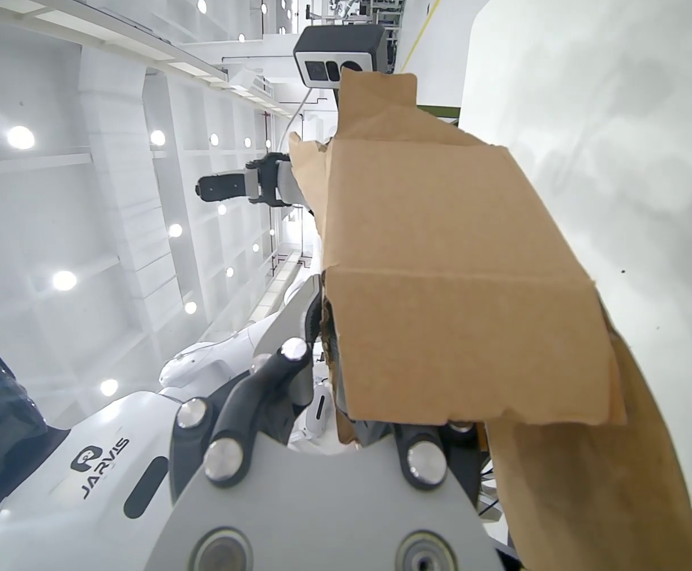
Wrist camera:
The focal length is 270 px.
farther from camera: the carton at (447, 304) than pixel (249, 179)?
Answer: nope
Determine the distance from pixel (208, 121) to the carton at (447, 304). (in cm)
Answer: 622.5 centimeters
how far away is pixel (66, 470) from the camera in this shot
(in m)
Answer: 0.273 meters
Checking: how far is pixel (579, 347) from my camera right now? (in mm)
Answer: 65 millimeters
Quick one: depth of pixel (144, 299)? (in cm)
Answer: 401.1 centimeters
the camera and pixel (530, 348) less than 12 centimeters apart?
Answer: yep
